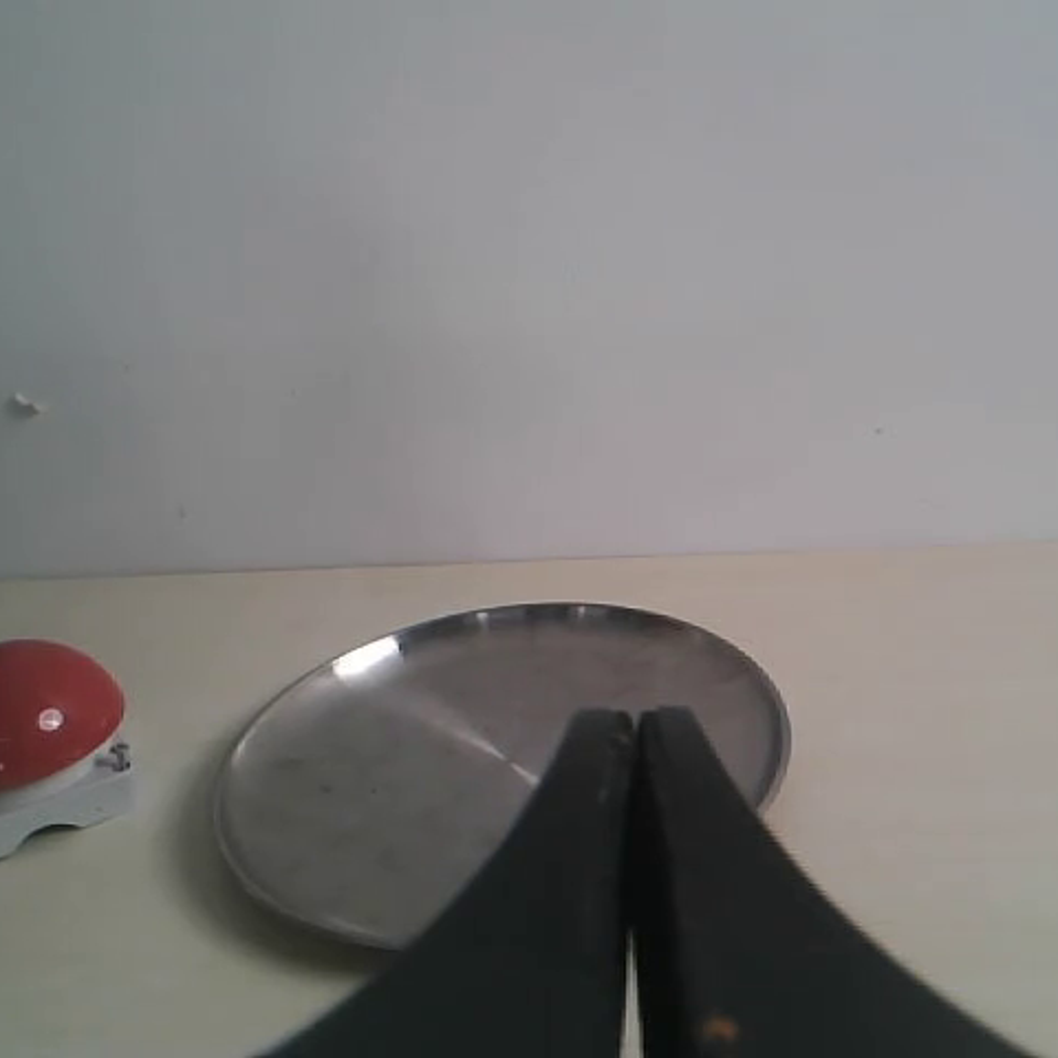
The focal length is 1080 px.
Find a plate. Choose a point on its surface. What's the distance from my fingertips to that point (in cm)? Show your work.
Where the fingertips would meet: pixel (624, 778), depth ≈ 12.0 cm
Plate: pixel (481, 752), depth ≈ 50.3 cm
Ahead = object depth − fingertip depth = 50.3 − 12.0 = 38.3 cm
Right of the fingertips ≈ -6.8 cm
Down from the fingertips ≈ 9.0 cm
Straight-line distance = √(ahead² + right² + down²) = √(38.3² + (-6.8)² + 9.0²) = 39.9 cm
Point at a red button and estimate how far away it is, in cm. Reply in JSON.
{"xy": [16, 739], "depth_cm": 44.8}
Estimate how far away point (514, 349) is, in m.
0.65
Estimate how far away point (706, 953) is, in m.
0.07
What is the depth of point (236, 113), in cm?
59.6
